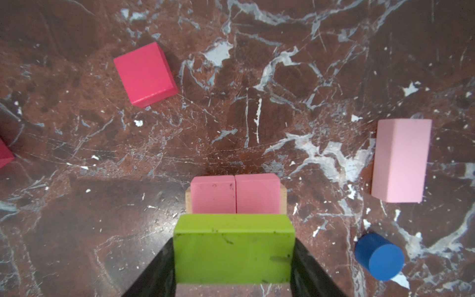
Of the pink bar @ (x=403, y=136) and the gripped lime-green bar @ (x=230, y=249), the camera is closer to the gripped lime-green bar.
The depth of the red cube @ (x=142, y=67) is 11 cm.
